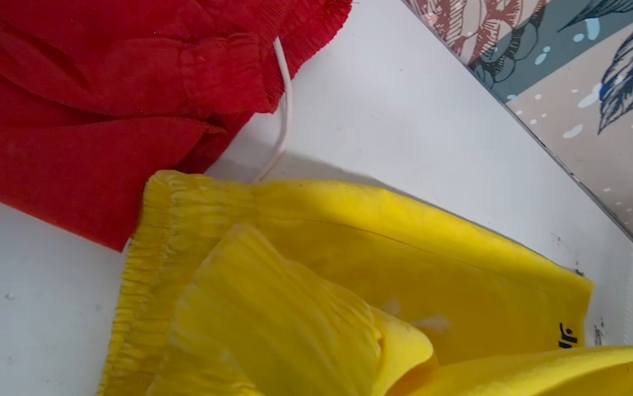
[request] What's the depth of point (54, 149) in this frame?
[reply] 15.2 cm.
[request] Estimate the real-world distance between point (181, 169) and point (301, 182).
[reply] 7.6 cm.
[request] Tell me how far into the scene point (51, 126) sits, measured from the camera.
[reply] 15.5 cm.
